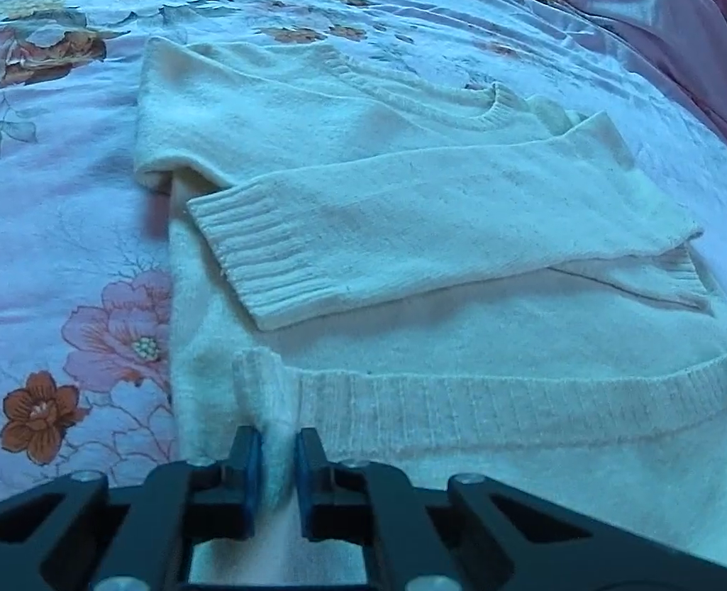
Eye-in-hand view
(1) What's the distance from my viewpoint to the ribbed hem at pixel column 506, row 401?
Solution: 0.195 m
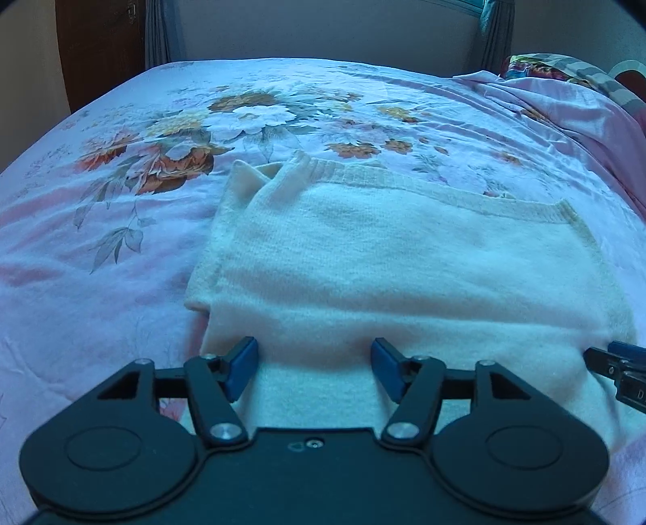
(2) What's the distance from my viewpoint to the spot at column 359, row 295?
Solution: 0.178 m
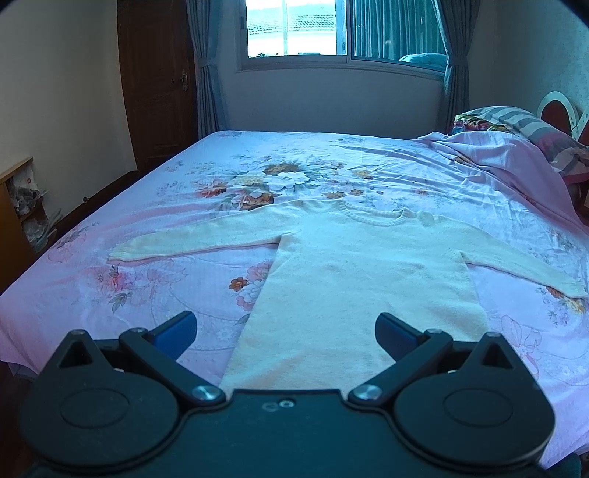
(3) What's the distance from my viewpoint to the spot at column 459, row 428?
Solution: 0.042 m
